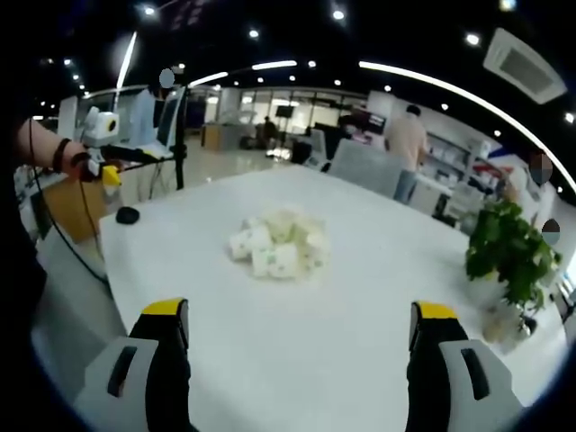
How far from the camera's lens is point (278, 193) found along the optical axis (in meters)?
0.765

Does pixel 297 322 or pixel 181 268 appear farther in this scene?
pixel 181 268

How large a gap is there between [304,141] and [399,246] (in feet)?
14.429

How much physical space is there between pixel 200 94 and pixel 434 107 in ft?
21.617

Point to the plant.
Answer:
(507, 246)

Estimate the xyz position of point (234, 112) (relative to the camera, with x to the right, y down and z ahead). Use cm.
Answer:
(-191.2, -322.1, 492.5)

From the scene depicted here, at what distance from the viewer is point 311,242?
357 millimetres

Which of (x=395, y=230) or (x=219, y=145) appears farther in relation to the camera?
(x=219, y=145)

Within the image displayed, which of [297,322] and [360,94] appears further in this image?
[360,94]

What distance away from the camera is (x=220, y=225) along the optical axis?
0.494 m

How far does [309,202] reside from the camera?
0.733 m

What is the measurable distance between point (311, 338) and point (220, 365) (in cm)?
14.9

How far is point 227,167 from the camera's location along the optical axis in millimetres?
3575

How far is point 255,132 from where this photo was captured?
16.683 ft

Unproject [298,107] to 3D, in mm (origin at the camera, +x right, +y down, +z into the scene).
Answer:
(25, -3445, 5183)

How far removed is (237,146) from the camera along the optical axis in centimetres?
489.4

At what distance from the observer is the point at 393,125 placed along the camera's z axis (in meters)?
2.001

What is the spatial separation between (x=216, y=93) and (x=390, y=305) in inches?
256.77

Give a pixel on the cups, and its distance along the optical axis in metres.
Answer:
(279, 249), 0.355 metres
